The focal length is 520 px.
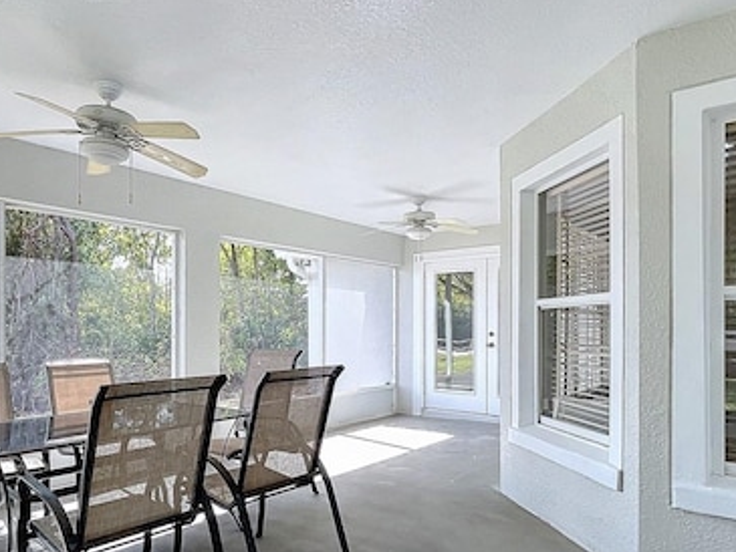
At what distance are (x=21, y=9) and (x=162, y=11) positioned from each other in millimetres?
565

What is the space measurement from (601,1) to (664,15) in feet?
1.13

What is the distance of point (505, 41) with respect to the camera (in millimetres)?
2586

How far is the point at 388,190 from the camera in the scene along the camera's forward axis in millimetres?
5142

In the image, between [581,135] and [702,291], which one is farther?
[581,135]

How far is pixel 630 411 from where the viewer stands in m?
2.57

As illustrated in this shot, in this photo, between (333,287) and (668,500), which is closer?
(668,500)

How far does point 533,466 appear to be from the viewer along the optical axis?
3.36 meters

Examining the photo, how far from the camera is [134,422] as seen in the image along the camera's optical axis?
163cm

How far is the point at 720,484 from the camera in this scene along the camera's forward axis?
2.35 metres

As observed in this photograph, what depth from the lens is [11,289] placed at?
3290 millimetres

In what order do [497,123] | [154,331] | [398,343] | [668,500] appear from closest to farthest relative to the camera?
[668,500] → [497,123] → [154,331] → [398,343]

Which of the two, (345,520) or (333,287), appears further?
(333,287)

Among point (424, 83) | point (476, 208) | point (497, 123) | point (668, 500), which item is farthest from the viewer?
point (476, 208)

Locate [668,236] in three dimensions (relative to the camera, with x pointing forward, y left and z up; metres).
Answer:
(2.53, -1.28, 0.15)

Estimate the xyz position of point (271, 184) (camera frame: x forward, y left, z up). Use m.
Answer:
(4.78, 0.94, 0.82)

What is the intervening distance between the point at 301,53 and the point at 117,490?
207 centimetres

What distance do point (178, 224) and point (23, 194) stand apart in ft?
4.26

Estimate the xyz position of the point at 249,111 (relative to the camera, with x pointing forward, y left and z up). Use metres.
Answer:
(3.14, 0.75, 0.97)

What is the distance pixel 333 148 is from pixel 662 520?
9.64ft

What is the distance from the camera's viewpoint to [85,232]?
382cm

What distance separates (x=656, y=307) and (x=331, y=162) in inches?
99.6

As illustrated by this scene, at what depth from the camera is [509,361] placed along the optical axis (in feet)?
12.0
